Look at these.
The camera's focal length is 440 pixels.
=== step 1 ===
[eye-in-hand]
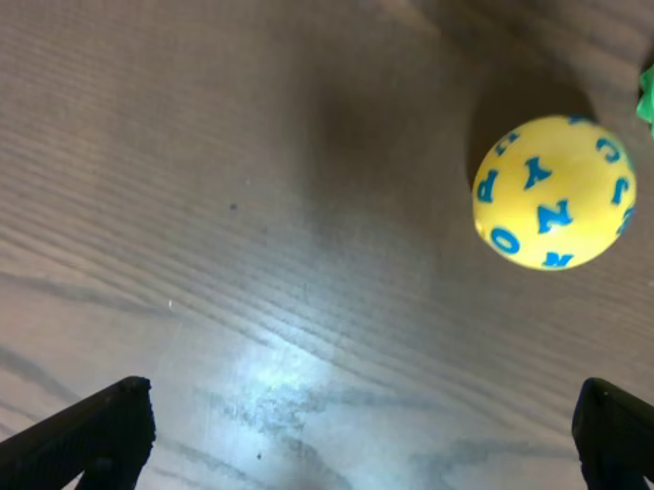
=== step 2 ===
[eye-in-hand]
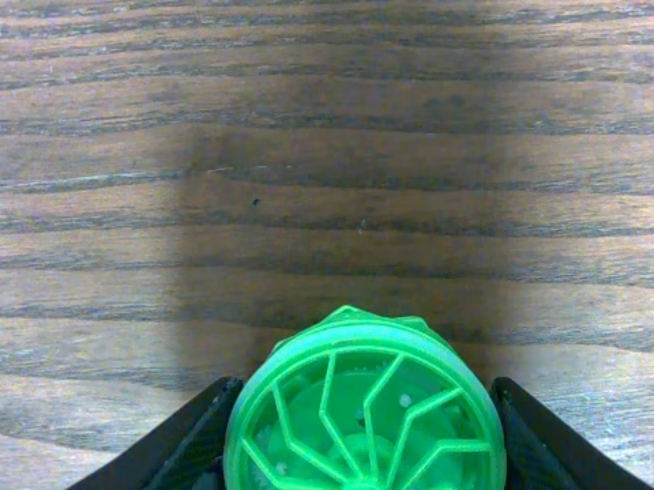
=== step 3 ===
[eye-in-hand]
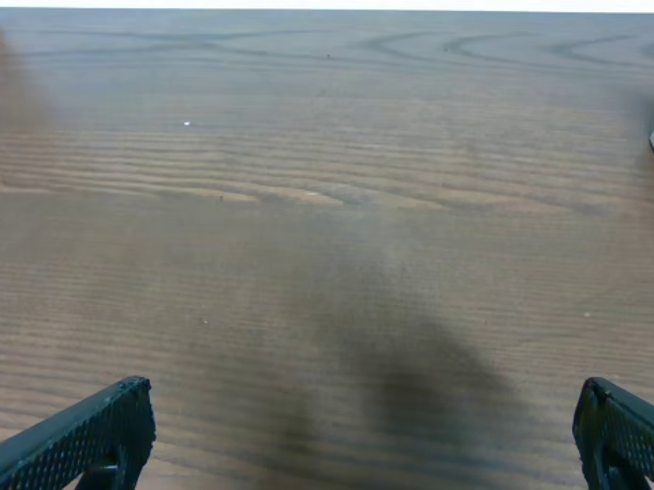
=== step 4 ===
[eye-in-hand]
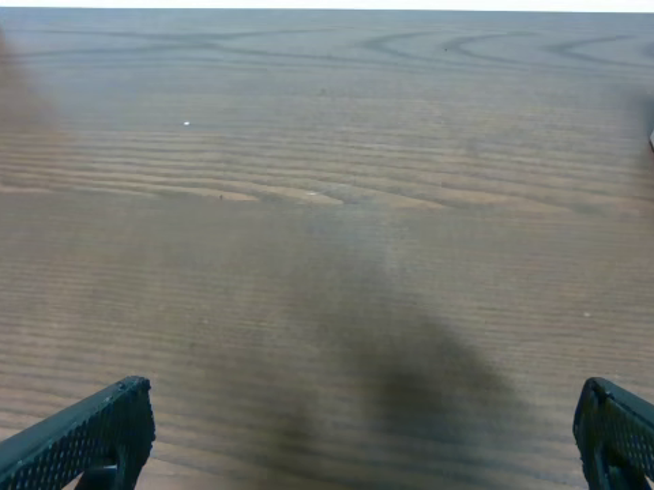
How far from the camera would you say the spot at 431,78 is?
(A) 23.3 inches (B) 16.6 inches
B
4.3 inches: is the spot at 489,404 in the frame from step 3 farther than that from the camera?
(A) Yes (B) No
A
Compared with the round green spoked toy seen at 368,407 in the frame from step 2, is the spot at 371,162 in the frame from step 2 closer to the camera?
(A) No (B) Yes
A
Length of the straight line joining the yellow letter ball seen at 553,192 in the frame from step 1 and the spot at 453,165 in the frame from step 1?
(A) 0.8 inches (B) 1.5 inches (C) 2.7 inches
C
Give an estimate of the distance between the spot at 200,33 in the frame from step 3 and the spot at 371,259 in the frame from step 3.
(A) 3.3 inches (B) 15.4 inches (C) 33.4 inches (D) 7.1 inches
B
